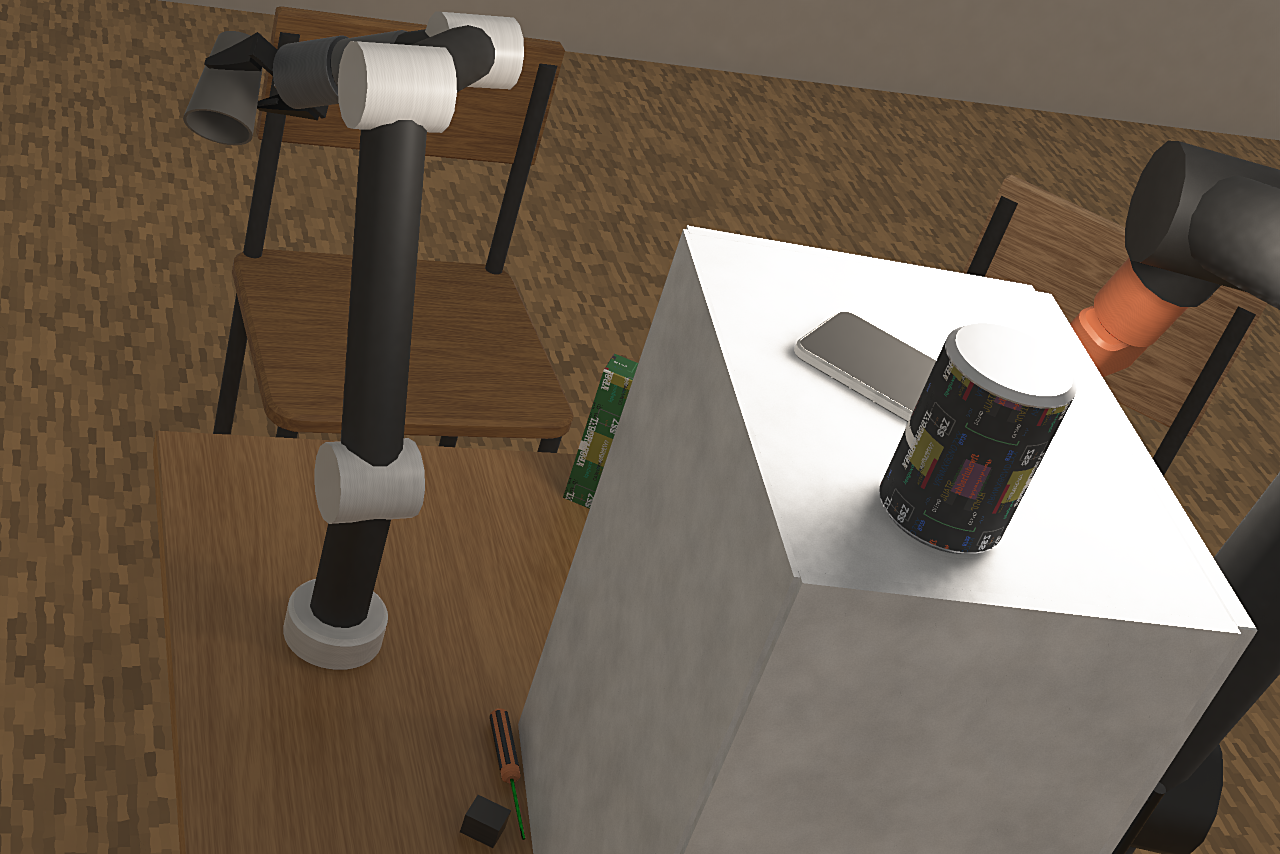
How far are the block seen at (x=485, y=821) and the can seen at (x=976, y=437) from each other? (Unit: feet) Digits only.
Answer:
1.9
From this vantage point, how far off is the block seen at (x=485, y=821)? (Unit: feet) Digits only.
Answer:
4.3
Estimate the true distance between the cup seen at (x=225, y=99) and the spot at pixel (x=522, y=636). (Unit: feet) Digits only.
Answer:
1.9
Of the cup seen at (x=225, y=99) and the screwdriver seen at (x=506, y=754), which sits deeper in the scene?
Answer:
cup
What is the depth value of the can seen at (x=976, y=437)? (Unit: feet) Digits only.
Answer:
2.9
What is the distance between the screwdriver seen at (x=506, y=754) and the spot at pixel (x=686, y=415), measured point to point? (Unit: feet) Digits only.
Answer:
1.4
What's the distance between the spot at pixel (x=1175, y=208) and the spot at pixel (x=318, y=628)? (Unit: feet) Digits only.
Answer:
2.6
